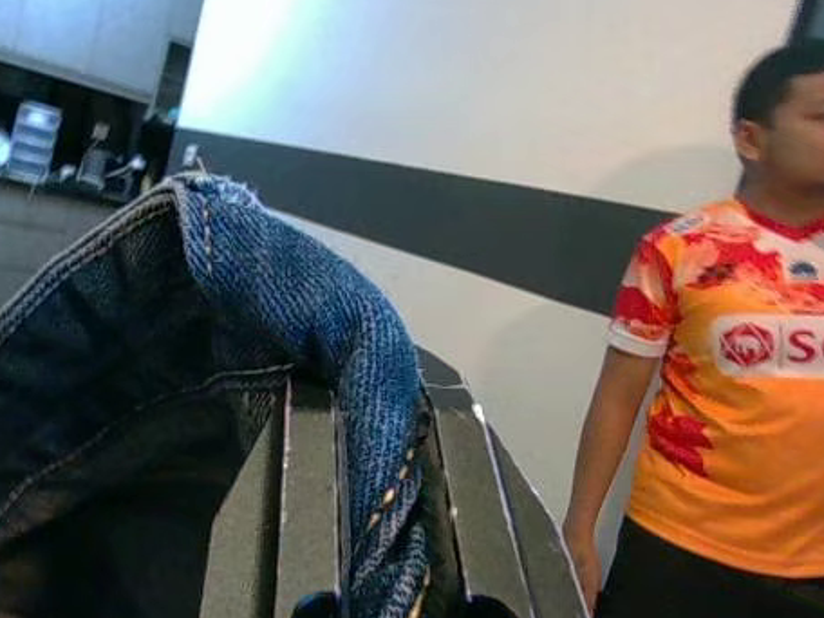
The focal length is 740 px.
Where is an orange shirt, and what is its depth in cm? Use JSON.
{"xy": [765, 317], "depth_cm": 94.9}
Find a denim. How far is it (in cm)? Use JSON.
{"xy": [89, 429], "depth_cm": 12.5}
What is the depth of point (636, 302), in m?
1.067
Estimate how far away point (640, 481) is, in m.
1.086
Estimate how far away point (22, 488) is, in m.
0.129
